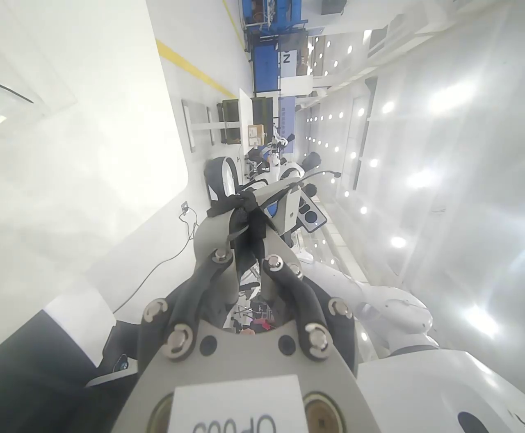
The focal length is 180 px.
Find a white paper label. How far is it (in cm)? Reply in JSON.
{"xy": [270, 406], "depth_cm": 4.4}
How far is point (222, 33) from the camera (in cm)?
288.6
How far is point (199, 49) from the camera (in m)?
2.107
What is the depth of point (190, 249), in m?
2.010
